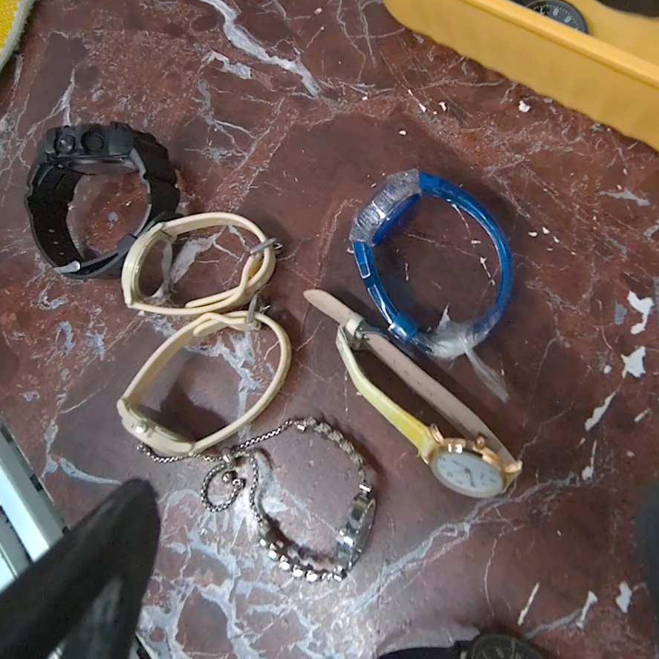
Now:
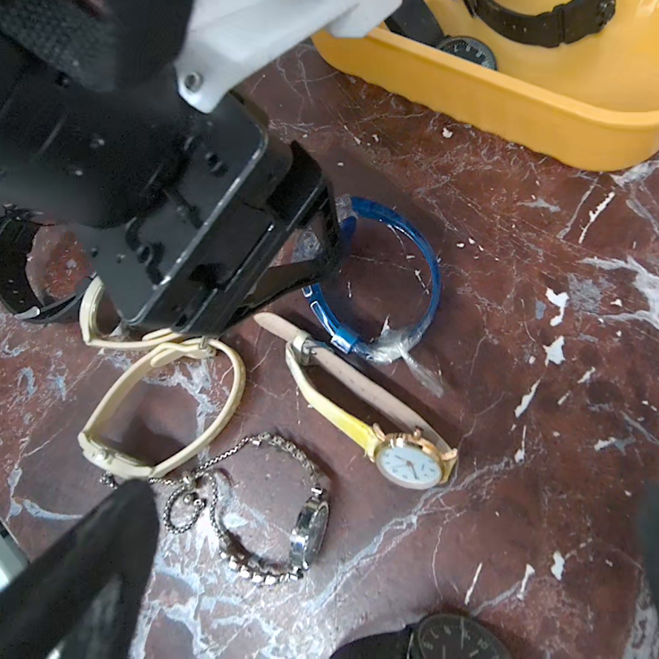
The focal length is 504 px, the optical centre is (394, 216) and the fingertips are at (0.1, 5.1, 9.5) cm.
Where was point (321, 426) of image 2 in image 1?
[370, 416]
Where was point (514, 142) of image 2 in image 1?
[601, 123]
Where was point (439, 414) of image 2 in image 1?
[501, 419]
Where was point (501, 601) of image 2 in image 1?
[558, 627]
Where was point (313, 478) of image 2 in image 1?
[362, 473]
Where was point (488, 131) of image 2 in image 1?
[572, 108]
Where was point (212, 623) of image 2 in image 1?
[247, 609]
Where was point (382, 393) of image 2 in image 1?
[440, 390]
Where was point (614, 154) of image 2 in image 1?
out of view
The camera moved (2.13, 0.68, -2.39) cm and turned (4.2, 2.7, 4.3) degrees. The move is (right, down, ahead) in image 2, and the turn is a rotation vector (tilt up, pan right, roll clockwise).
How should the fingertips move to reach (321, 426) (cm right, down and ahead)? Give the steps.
Same point in image 1: (370, 416)
Lens distortion: small
Without the rotation = (370, 416) rotated by (-4.2, -2.7, -4.3) degrees = (362, 463)
Shift in x = 362 − 321 = 41 px
Pixels from centre = 362 − 394 = -32 px
Depth = (focal length × move right − pixels from centre × move ahead) ÷ shift = (504 × 2.13 − (-32) × (-2.39)) ÷ 41 = (1073.52 − 76.48) ÷ 41 = 997.04 ÷ 41 = 24.3 cm
Right of the camera ≈ -3.5 cm
Down from the camera ≈ 9.4 cm
From the fingertips = (right, down, depth) − fingertips = (-3.5, 9.4, 24.3) − (0.1, 5.1, 9.5) = (-3.6, 4.3, 14.8) cm
Between the fingers? no
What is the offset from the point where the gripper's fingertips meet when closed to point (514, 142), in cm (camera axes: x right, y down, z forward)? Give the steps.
Same point in image 1: (601, 123)
Lens distortion: small
Without the rotation = (601, 123) rotated by (-4.2, -2.7, -4.3) degrees = (566, 148)
Shift in x = 566 − 514 = 52 px
Pixels from centre = 566 − 394 = 172 px
Depth = (focal length × move right − pixels from centre × move ahead) ÷ shift = (504 × 2.13 − 172 × (-2.39)) ÷ 52 = (1073.52 − (-411.08)) ÷ 52 = 1484.6 ÷ 52 = 28.5 cm
Right of the camera ≈ 6.8 cm
Down from the camera ≈ -3.9 cm
From the fingertips = (right, down, depth) − fingertips = (6.8, -3.9, 28.5) − (0.1, 5.1, 9.5) = (6.7, -9.0, 19.0) cm
Between the fingers? no
